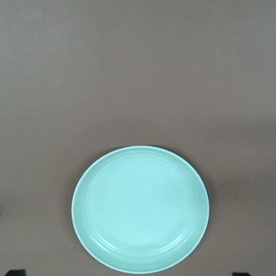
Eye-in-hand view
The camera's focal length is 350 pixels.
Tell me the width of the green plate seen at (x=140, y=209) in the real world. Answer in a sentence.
From the image, the width of the green plate seen at (x=140, y=209) is estimated at 0.199 m.
